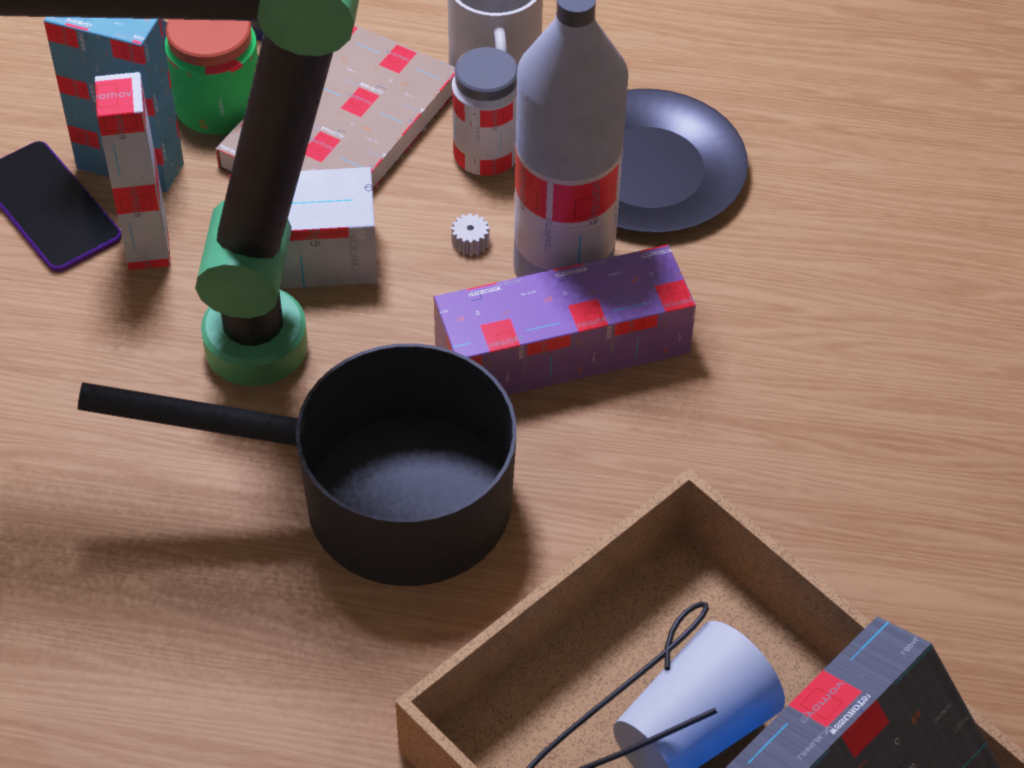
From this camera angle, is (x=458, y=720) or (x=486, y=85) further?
(x=486, y=85)

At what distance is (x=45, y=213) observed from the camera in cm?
185.5

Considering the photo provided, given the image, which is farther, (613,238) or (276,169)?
(613,238)

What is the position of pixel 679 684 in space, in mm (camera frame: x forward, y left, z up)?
(1497, -120, -215)

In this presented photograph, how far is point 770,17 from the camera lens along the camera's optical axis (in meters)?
2.030

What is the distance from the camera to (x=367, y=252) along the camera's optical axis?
5.865ft

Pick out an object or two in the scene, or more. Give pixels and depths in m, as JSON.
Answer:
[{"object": "box", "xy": [133, 170], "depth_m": 1.729}, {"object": "phone", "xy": [53, 208], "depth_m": 1.859}]

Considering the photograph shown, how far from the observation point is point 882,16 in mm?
2033

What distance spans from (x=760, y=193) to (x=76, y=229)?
0.611 meters

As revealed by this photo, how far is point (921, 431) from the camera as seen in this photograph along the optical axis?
1732 millimetres

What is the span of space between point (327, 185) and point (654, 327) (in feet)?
1.006

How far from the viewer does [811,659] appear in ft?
5.241

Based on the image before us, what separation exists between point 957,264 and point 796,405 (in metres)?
0.220

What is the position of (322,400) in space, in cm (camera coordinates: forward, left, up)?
(165.4, 15.0, -1.3)

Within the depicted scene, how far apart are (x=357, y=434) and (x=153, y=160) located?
0.944 ft

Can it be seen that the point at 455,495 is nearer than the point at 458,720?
No

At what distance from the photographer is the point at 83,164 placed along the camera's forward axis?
74.41 inches

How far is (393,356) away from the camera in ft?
5.471
